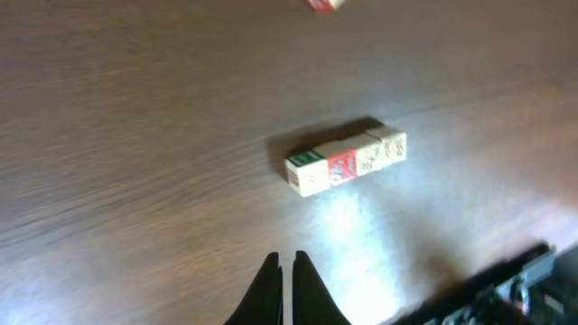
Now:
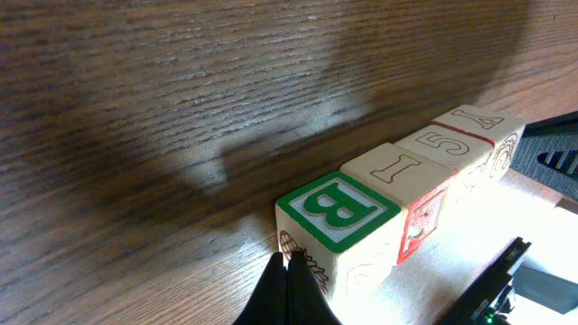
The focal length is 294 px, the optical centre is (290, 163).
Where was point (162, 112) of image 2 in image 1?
[248, 128]
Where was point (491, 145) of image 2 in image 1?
[377, 142]
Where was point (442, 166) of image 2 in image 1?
[348, 148]
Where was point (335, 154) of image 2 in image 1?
[307, 145]
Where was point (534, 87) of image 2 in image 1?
[454, 115]
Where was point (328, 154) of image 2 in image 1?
[304, 144]
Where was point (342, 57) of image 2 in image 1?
[304, 110]
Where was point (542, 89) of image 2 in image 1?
[466, 116]
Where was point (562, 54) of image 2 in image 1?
[475, 95]
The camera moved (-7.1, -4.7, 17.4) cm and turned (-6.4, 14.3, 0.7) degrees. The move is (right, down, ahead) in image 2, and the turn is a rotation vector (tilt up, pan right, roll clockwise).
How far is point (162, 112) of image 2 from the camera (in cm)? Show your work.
Match in image 1: (248, 128)
Lens distortion: small
Without the rotation = (248, 128) rotated by (6.4, -14.3, -0.7) degrees = (166, 91)
Shift in y = 91 − 112 = -21 px
Pixels from centre = 91 − 163 = -72 px
Depth = (focal length × move down − pixels from centre × move ahead) / shift = (294 × (-4.7) − (-72) × 17.4) / (-21) = (-1381.8 − (-1252.8)) / (-21) = -129 / (-21) = 6.1 cm
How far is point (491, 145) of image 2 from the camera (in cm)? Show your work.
Match in image 1: (377, 142)
Lens distortion: small
Without the rotation = (377, 142) rotated by (6.4, -14.3, -0.7) degrees = (301, 109)
Shift in x = 301 − 491 = -190 px
Pixels from centre = 301 − 290 = 11 px
Depth = (focal length × move right − pixels from centre × move ahead) / shift = (294 × (-7.1) − 11 × 17.4) / (-190) = (-2087.4 − 191.4) / (-190) = -2278.8 / (-190) = 12.0 cm
